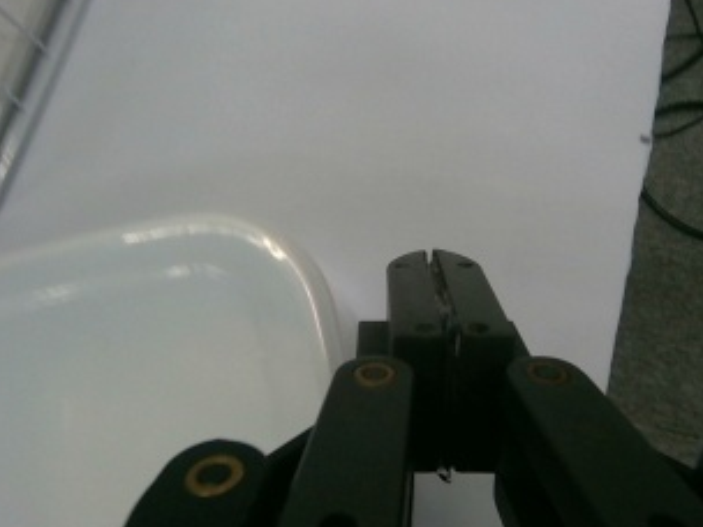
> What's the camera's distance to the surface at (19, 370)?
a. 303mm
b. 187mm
b.
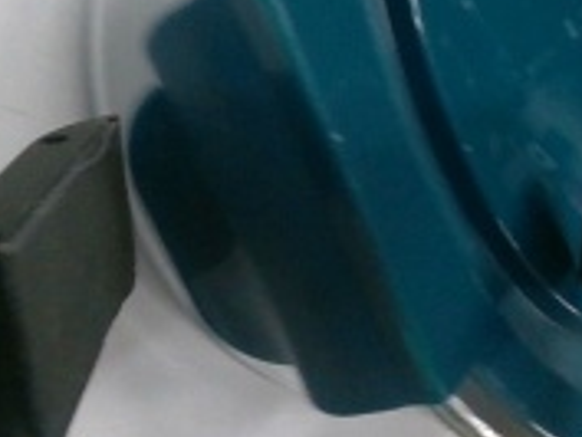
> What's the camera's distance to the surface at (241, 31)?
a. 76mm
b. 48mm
a.
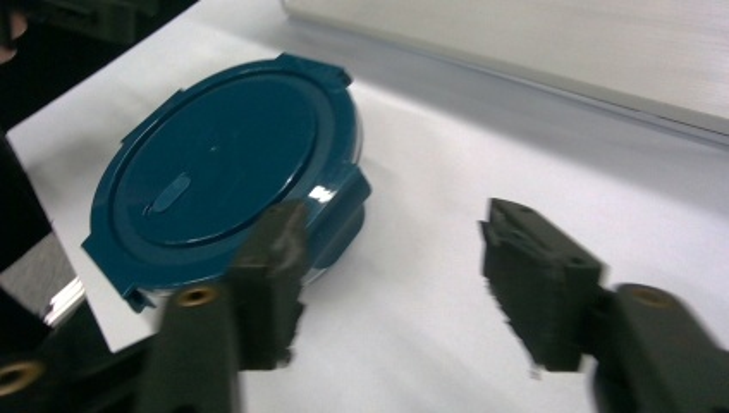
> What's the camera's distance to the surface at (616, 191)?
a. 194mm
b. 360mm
a.
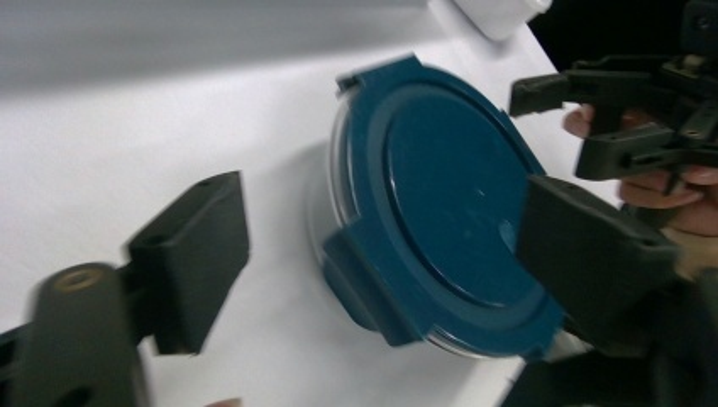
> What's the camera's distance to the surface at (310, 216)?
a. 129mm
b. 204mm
b.
